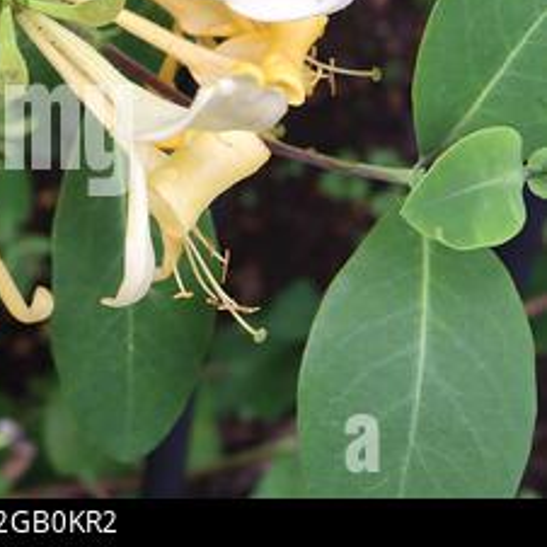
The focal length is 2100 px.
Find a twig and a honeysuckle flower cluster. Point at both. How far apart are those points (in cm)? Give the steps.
Twig: pixel (272, 144), depth ~ 27.6 cm
Honeysuckle flower cluster: pixel (37, 6), depth ~ 25.9 cm
Difference across the image ~ 3.5 cm
Depth difference = 27.6 - 25.9 = 1.7 cm
Total distance = sqrt(difference across the image**2 + depth difference**2) = sqrt(3.5**2 + 1.7**2) = 3.9 cm
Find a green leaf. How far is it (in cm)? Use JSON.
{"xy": [114, 335], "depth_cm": 31.4}
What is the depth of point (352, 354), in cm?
28.6
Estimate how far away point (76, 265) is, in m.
0.311
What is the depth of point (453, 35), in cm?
28.4
